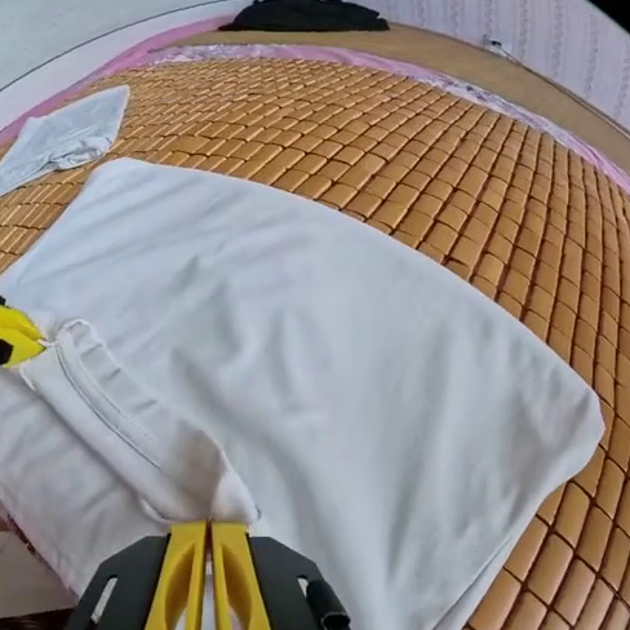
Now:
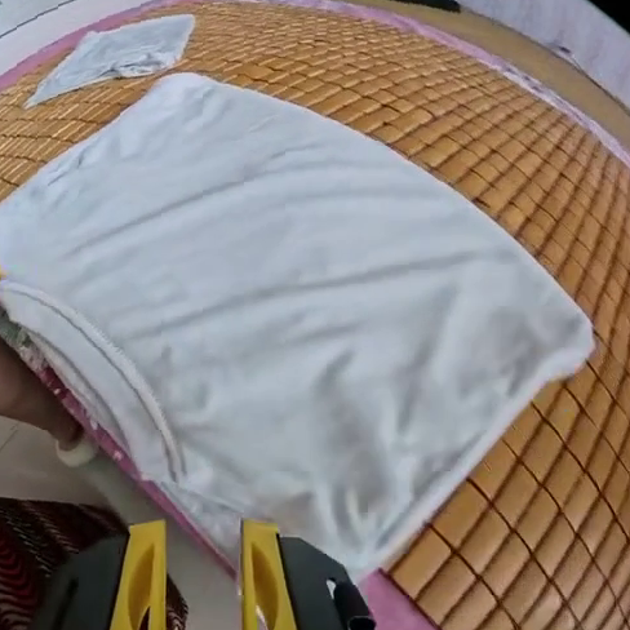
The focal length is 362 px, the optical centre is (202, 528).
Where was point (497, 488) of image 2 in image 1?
[501, 626]
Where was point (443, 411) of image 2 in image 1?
[434, 561]
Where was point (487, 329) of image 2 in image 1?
[483, 437]
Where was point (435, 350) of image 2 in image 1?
[422, 483]
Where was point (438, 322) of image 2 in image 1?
[424, 443]
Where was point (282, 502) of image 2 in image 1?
out of view
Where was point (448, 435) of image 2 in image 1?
[441, 590]
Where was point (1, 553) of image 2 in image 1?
out of view
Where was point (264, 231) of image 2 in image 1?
[212, 355]
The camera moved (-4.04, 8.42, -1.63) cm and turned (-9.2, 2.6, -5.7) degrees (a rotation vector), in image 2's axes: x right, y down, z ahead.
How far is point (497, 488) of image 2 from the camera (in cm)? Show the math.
Same point in image 1: (501, 626)
Lens distortion: too large to triangulate
Depth ≈ 22.5 cm
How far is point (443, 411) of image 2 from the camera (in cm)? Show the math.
Same point in image 1: (434, 561)
Lens distortion: too large to triangulate
Depth ≈ 21.5 cm
